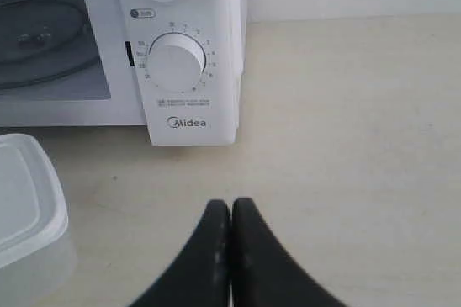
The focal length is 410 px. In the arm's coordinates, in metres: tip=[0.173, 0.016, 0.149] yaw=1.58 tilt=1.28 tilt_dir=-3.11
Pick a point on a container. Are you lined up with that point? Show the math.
Container: at (18, 248)
Where the gripper would land if it went straight down: below the picture
Offset right in the picture ≈ -0.136 m
Offset up in the picture ≈ 0.082 m
Picture right, in the arm's axes = (cos(yaw), sin(yaw)) = (cos(1.58), sin(1.58)) = (-0.009, 1.000)
Picture up, in the arm's axes = (-sin(yaw), cos(yaw)) = (-1.000, -0.009)
Move = offset right × picture right + offset up × picture up = -0.136 × (-0.009, 1.000) + 0.082 × (-1.000, -0.009) = (-0.081, -0.137) m
Goal = tip + move = (0.173, 0.016) + (-0.081, -0.137) = (0.092, -0.121) m
Length of the move = √((-0.081)² + (-0.137)²) = 0.159 m
Lined up (within 0.02 m)? 0.159 ≥ 0.02, so no
